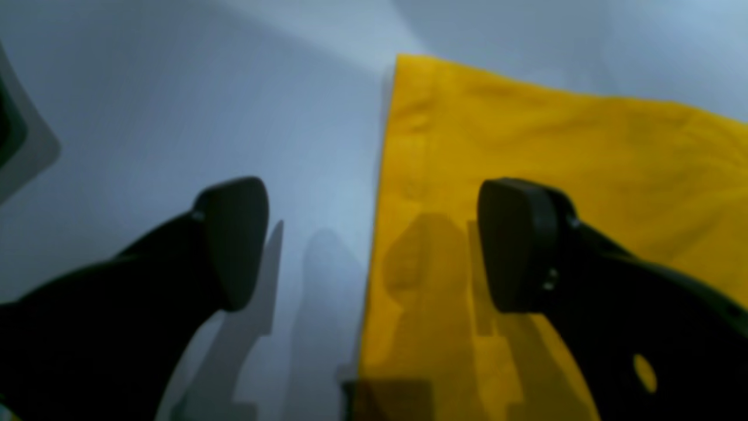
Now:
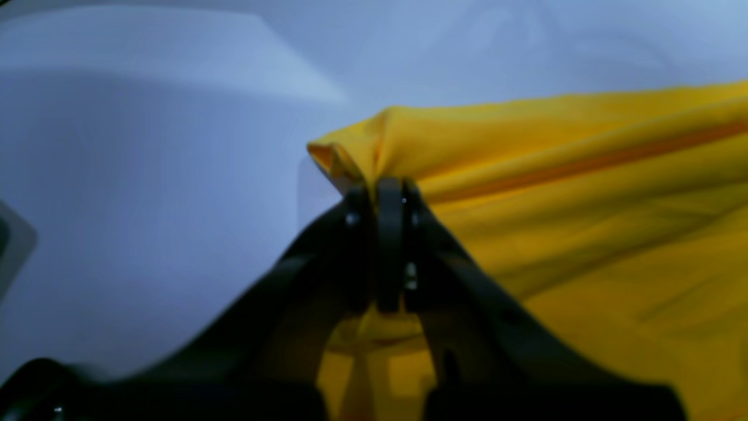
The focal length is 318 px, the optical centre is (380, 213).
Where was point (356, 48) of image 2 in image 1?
[458, 50]
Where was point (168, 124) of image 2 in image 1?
[222, 71]
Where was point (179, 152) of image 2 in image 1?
[228, 107]
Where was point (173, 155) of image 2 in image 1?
[220, 109]
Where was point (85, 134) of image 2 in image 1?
[122, 55]
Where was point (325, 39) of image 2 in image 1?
[425, 30]
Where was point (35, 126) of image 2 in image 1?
[65, 28]
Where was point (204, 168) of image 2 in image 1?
[253, 133]
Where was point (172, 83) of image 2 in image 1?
[239, 27]
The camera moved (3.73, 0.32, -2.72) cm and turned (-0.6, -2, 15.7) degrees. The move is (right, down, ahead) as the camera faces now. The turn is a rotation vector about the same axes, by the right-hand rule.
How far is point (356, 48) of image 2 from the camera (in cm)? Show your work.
Same point in image 1: (458, 50)
Lens distortion: small
With the camera's turn undone = (458, 50) rotated by (0.6, 2, -15.7) degrees = (422, 28)
Shift in x = 422 - 356 = 66 px
Pixels from centre = 422 - 380 = 42 px
Depth = (focal length · move right - pixels from centre · move ahead) / shift = (318 · 3.73 - 42 · (-2.72)) / 66 = (1186.14 - (-114.24)) / 66 = 1300.38 / 66 = 19.7 cm
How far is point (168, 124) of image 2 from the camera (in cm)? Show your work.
Same point in image 1: (222, 71)
Lens distortion: small
With the camera's turn undone = (222, 71) rotated by (0.6, 2, -15.7) degrees = (203, 116)
Shift in x = 203 - 168 = 35 px
Pixels from centre = 203 - 380 = -177 px
Depth = (focal length · move right - pixels from centre · move ahead) / shift = (318 · 3.73 - (-177) · (-2.72)) / 35 = (1186.14 - 481.44) / 35 = 704.7 / 35 = 20.1 cm
